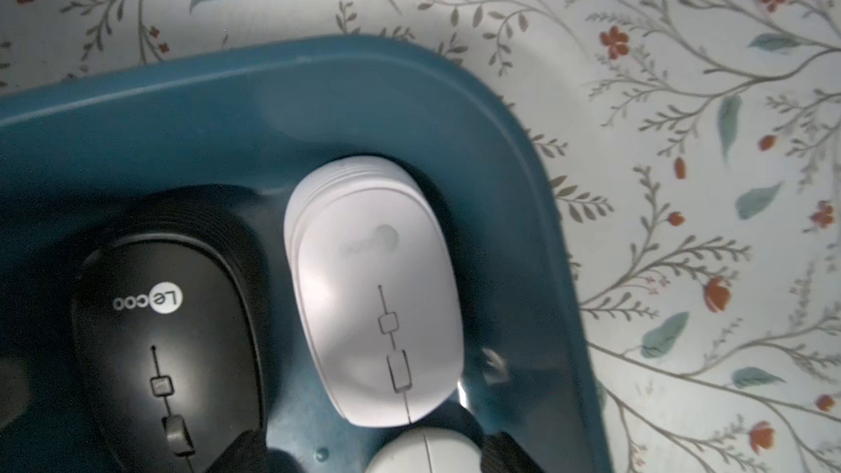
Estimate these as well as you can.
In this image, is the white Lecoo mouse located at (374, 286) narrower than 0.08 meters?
yes
